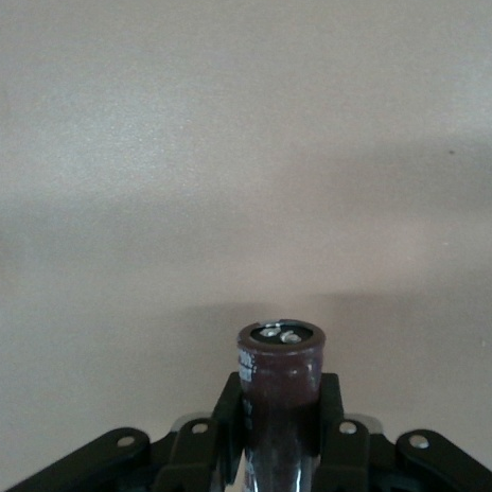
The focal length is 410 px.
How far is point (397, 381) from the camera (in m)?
0.201
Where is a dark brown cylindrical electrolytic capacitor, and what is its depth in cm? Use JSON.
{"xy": [280, 351], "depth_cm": 12.4}
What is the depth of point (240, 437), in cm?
14.2
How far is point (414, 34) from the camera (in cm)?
16.6
